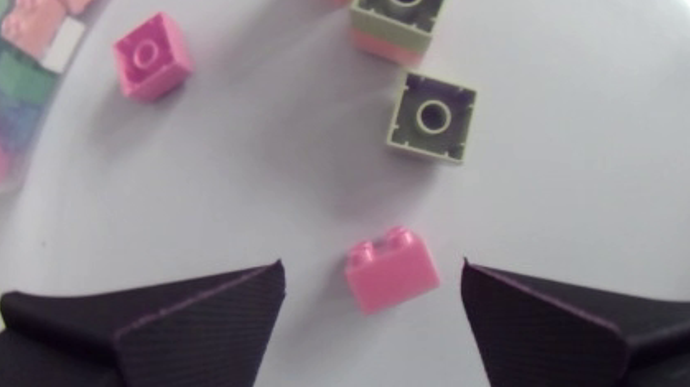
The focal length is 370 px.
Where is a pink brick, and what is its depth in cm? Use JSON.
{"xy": [392, 274], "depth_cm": 13.2}
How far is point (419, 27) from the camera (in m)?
0.13
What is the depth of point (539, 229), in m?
0.17
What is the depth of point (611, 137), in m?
0.17
